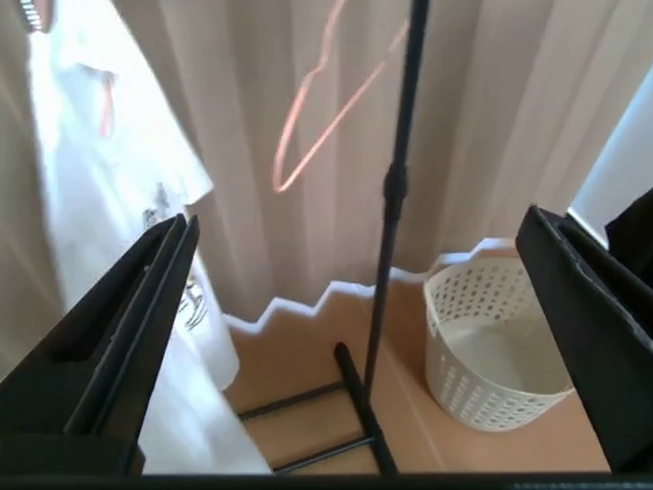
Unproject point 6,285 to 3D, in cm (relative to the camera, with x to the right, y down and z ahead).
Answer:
(-74.2, 9.3, 102.2)

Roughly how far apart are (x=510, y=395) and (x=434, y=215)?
1.956 feet

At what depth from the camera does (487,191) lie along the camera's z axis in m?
1.38

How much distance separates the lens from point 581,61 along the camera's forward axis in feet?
3.63

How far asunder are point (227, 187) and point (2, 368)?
82.5 centimetres

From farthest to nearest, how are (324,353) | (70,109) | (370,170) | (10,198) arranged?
(324,353) → (370,170) → (10,198) → (70,109)

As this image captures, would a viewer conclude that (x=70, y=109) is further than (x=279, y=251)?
No

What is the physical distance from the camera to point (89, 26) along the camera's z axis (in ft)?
1.31

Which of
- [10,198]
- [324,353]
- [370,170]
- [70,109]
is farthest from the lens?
[324,353]

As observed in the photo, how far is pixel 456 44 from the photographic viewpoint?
0.96 m

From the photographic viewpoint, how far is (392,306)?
1484 millimetres

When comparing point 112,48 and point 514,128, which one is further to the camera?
point 514,128

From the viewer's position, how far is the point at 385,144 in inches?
42.73

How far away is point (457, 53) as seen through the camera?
0.97 metres

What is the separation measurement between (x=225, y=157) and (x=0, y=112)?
404mm

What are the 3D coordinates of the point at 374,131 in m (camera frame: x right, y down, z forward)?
(0.114, -0.270, 1.062)

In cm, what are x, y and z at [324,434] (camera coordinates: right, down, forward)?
(-0.6, 51.4, 120.6)

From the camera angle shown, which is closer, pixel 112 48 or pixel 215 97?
pixel 112 48

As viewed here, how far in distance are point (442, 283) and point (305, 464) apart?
1.918ft

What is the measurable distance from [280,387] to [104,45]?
1069 mm

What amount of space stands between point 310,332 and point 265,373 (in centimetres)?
19.1

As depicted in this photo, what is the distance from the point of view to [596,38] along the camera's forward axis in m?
1.06

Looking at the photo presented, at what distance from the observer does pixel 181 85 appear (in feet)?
2.66
